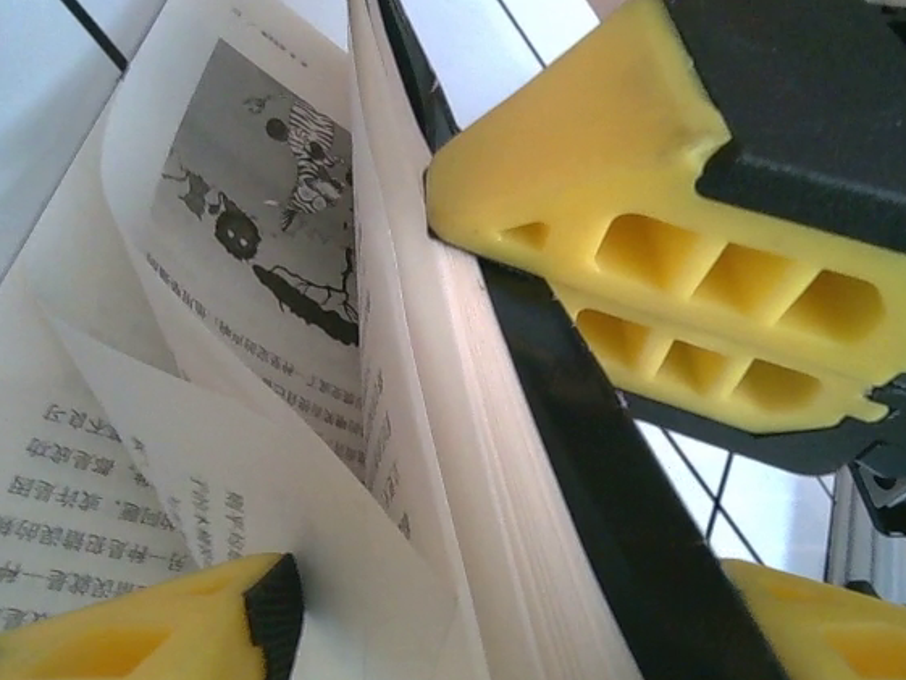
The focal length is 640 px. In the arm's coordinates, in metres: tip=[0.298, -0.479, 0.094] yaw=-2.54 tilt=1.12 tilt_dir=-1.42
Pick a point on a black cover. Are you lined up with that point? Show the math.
Black cover: pixel (617, 498)
Going straight down, the gripper lands at: (258, 623)
Gap right in the picture ≈ -0.014 m (measured parallel to the ground, though from here the point appears right of the landing spot)
Gap up in the picture ≈ 0.004 m
Picture right, in the arm's axes = (cos(yaw), sin(yaw)) = (cos(-2.54), sin(-2.54)) = (-0.824, -0.566)
Picture up, in the arm's axes = (-sin(yaw), cos(yaw)) = (0.566, -0.824)
Move = gap right × picture right + gap up × picture up = -0.014 × (-0.824, -0.566) + 0.004 × (0.566, -0.824) = (0.014, 0.005) m
Goal = tip + move = (0.298, -0.479) + (0.014, 0.005) = (0.312, -0.474) m
Length of the move = √(0.014² + 0.005²) = 0.015 m
Lined up (within 0.02 m)? 0.015 < 0.02, so yes
